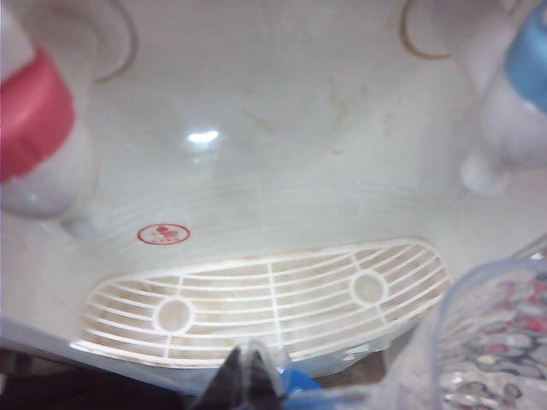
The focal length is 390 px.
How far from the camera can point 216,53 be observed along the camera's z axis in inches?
4.25

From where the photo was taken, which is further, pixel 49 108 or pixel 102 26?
pixel 102 26

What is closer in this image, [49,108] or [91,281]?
[49,108]

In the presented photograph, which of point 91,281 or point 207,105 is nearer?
point 207,105

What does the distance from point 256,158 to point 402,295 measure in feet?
0.479

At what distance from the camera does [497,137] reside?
0.282 feet

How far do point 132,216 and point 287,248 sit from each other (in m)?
0.099

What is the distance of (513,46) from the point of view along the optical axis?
74 millimetres

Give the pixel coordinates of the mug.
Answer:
(495, 342)

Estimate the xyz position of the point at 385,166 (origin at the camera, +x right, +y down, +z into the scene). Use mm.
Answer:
(46, -18, 172)

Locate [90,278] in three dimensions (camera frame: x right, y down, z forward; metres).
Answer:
(-0.111, 0.042, 0.226)

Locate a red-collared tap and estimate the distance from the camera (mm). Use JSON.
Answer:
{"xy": [30, 111], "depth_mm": 58}

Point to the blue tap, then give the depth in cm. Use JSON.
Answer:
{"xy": [529, 50], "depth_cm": 6.9}

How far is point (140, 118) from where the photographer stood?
125 mm

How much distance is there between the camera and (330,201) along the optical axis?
0.194 metres

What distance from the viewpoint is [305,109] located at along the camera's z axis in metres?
0.133

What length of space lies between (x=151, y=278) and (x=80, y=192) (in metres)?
0.177

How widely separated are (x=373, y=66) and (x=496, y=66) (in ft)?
0.134

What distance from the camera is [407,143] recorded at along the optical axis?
15.8 centimetres

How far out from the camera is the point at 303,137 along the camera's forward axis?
0.146 m
